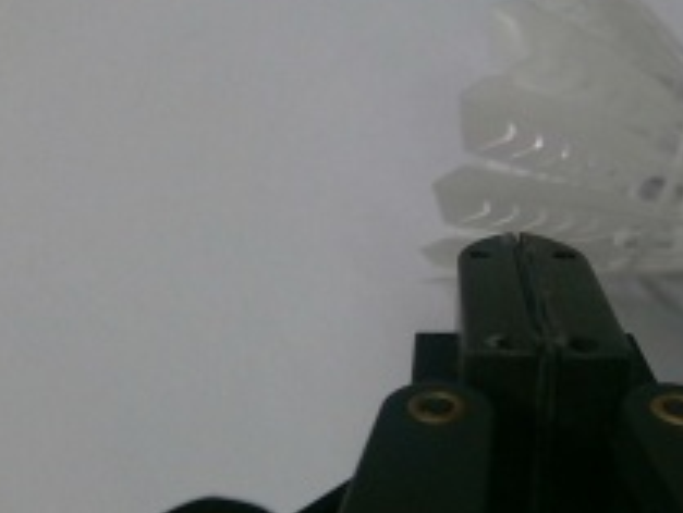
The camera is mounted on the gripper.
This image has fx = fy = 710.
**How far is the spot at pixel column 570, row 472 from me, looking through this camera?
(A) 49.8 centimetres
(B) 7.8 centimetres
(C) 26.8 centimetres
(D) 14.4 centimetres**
B

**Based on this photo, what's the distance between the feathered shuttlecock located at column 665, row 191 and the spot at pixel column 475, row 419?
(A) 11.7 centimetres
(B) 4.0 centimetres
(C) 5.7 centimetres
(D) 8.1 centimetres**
C

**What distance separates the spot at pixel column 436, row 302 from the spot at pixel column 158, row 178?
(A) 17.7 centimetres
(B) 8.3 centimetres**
B

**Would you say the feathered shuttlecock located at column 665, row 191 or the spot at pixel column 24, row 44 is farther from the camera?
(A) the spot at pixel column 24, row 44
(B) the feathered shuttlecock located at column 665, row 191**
A

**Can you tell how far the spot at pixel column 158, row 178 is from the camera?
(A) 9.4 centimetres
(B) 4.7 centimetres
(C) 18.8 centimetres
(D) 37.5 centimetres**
C

